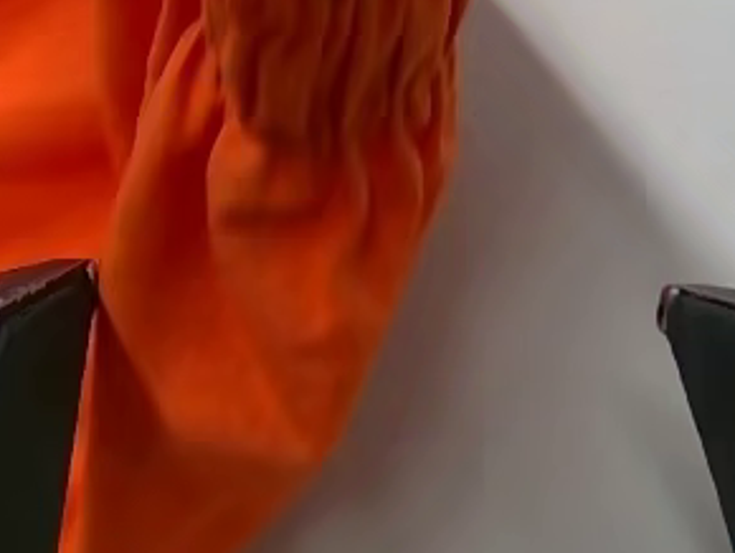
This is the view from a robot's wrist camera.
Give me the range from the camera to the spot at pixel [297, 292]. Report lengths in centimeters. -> Looks like 8.5 centimeters.
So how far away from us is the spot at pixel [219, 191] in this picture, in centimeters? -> Depth: 8.2 centimeters.
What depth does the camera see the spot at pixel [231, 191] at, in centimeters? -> Roughly 8.1 centimeters from the viewpoint.
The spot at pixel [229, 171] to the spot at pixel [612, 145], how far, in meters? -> roughly 0.096 meters
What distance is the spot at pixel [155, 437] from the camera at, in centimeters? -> Looks like 9.5 centimeters.
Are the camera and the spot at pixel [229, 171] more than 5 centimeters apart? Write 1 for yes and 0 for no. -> 1
